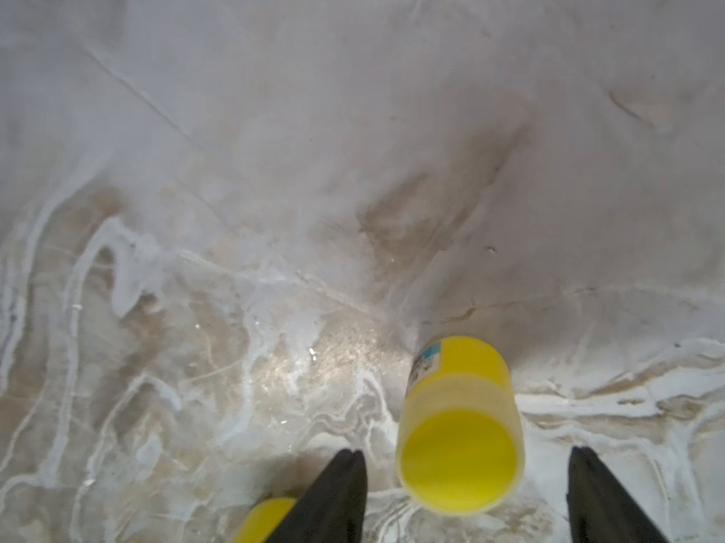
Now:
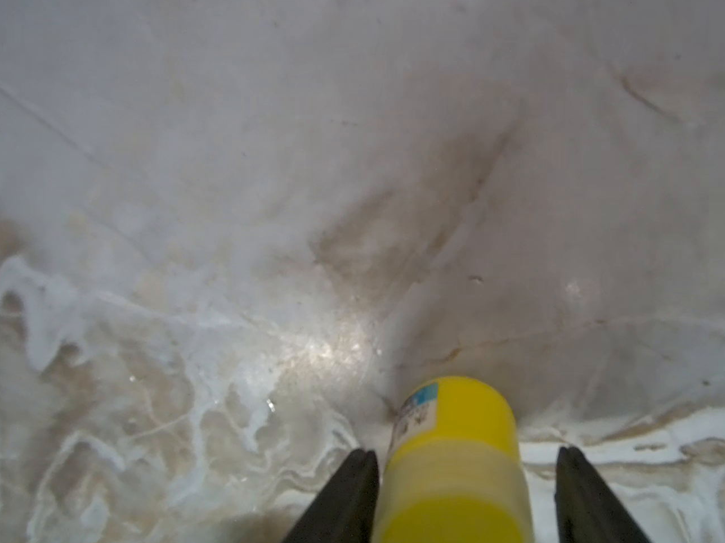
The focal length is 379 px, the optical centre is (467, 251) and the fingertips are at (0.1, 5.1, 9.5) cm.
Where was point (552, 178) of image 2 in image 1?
[554, 168]
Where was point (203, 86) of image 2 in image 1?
[283, 85]
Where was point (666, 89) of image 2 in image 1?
[644, 102]
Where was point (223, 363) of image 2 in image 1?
[276, 315]
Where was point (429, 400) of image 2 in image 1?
[434, 354]
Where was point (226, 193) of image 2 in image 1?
[293, 170]
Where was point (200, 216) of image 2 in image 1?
[270, 188]
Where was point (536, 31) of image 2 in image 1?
[544, 54]
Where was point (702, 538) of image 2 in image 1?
[675, 488]
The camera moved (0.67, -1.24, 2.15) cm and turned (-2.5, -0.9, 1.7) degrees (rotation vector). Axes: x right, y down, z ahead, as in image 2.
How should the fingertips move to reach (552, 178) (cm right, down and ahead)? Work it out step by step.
Match in image 1: (554, 168)
Lens distortion: small, but non-square pixels can throw off triangulation
Depth ~ 8.8 cm
Right of the camera = (x - centre x) * depth / focal length = (552 - 467) * 8.8 / 379 = 2.0 cm
Down from the camera = (y - centre y) * depth / focal length = (178 - 251) * 8.8 / 379 = -1.7 cm
Offset = (right, down, depth) - fingertips = (2.0, -1.7, 8.8) - (0.1, 5.1, 9.5) = (1.9, -6.8, -0.7) cm
Between the fingers? no
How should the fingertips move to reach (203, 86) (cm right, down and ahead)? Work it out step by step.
Match in image 1: (283, 85)
Lens distortion: small
Without the rotation = (283, 85) rotated by (2.5, 0.9, -1.7) degrees = (282, 72)
Shift in x = 282 - 203 = 79 px
Pixels from centre = 282 - 467 = -185 px
Depth = (focal length * move right - pixels from centre * move ahead) / shift = (379 * 0.67 - (-185) * 2.15) / 79 = (253.93 - (-397.75)) / 79 = 651.68 / 79 = 8.2 cm
Right of the camera ~ -5.8 cm
Down from the camera ~ -3.4 cm
Offset = (right, down, depth) - fingertips = (-5.8, -3.4, 8.2) - (0.1, 5.1, 9.5) = (-5.9, -8.5, -1.3) cm
Between the fingers? no
